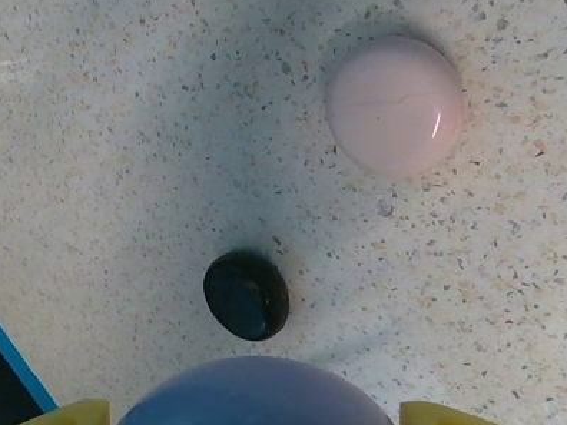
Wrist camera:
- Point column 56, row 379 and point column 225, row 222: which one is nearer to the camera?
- Point column 225, row 222.
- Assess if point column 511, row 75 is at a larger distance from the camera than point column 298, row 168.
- No.
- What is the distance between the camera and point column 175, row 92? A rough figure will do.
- ~28 cm.
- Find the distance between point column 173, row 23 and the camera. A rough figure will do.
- ~26 cm.
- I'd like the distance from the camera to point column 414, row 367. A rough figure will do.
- ~26 cm.
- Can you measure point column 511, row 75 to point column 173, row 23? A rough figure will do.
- ~15 cm.
